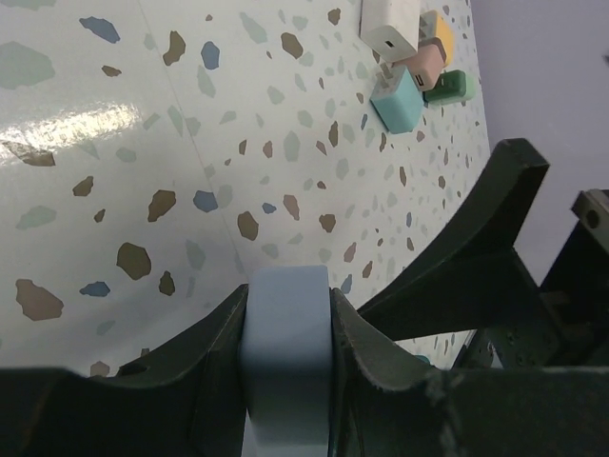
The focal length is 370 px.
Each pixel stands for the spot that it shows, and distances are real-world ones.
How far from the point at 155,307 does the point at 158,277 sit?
0.050 feet

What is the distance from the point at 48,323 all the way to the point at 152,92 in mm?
114

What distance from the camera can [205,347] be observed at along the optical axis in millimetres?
86

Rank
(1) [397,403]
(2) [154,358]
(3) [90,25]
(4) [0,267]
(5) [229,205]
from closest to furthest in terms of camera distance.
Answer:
1. (1) [397,403]
2. (2) [154,358]
3. (4) [0,267]
4. (3) [90,25]
5. (5) [229,205]

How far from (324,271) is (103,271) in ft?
0.34

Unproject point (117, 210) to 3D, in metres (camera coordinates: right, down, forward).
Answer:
(-0.089, -0.010, 0.170)

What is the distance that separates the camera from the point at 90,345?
0.16m

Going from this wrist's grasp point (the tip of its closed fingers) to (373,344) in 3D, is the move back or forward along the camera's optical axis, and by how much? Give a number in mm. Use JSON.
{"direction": "back", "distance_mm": 60}

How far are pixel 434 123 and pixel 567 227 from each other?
35.5 centimetres

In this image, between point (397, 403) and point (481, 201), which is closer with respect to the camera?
point (397, 403)

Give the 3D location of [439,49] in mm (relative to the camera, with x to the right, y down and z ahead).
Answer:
(118, -167, 336)

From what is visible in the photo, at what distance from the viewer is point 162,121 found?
0.18 m

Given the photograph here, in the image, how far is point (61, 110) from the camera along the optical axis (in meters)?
0.15

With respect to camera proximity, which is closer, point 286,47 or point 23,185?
point 23,185

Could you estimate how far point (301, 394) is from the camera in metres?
0.11

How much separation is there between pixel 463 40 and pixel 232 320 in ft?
1.77

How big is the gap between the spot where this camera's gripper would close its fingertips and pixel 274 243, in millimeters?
98

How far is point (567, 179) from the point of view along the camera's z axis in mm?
575

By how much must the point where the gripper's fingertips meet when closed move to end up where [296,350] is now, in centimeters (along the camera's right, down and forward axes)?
(0.4, 0.9, -4.5)

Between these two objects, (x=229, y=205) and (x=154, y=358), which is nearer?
(x=154, y=358)

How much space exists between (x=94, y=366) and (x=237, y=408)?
9.0 cm

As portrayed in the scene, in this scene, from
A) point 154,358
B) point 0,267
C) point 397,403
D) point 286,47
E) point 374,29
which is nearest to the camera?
point 397,403

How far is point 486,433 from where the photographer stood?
0.101 ft

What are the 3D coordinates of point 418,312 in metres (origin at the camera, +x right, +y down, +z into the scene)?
(0.051, 0.038, 0.175)

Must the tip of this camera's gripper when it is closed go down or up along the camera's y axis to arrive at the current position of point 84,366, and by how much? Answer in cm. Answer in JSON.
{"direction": "down", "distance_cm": 3.4}

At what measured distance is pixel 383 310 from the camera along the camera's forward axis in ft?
0.57

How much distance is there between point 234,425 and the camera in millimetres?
107
